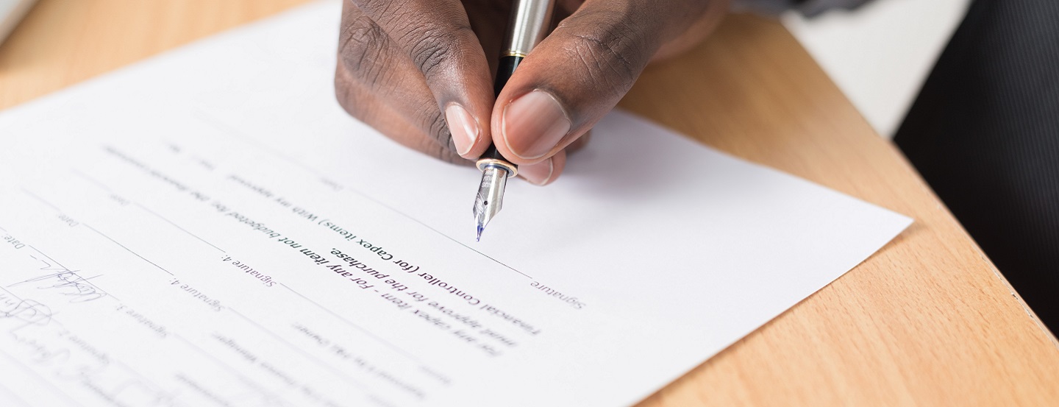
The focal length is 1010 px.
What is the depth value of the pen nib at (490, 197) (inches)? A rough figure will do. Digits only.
11
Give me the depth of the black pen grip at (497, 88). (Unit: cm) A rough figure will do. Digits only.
28
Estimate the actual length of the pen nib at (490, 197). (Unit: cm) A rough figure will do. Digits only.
2
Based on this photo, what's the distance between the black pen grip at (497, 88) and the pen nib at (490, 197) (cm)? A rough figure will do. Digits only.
3
